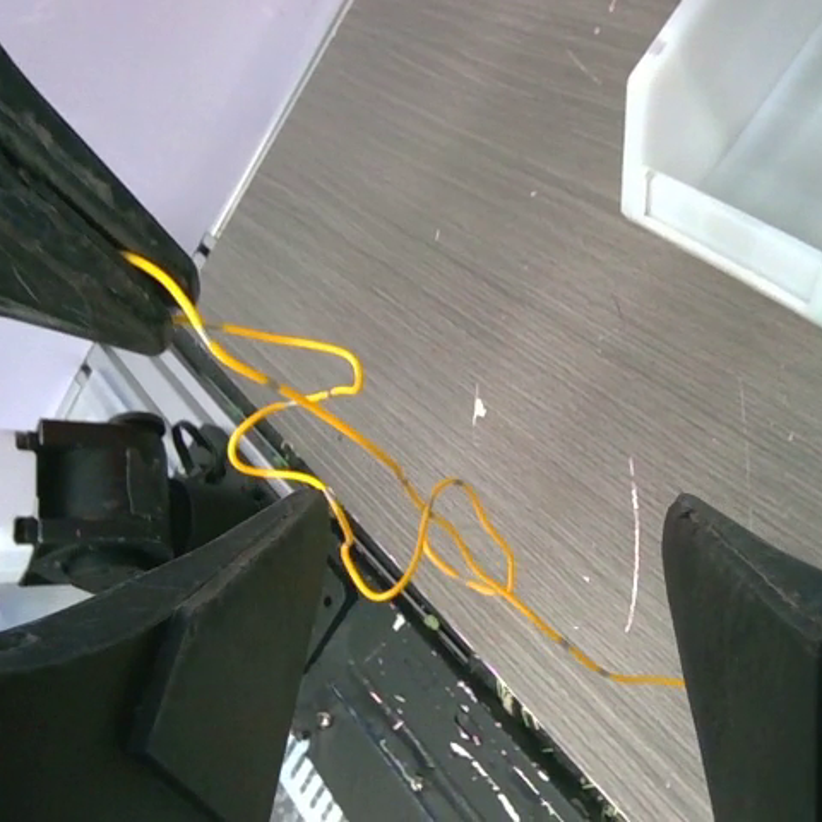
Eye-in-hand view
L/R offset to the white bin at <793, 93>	right by 14.0 centimeters
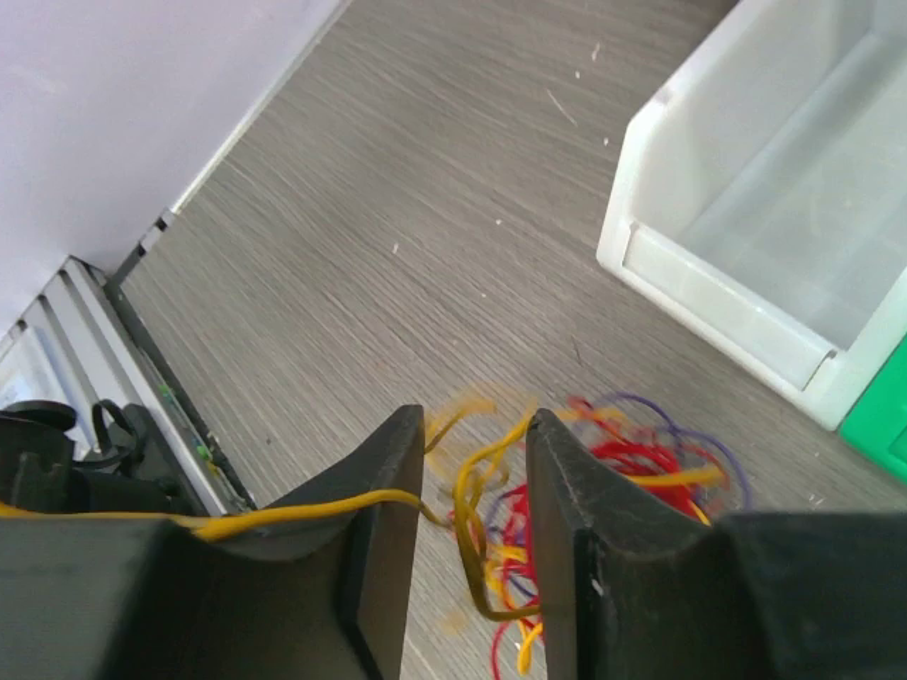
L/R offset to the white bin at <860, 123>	right by 17.5 centimeters
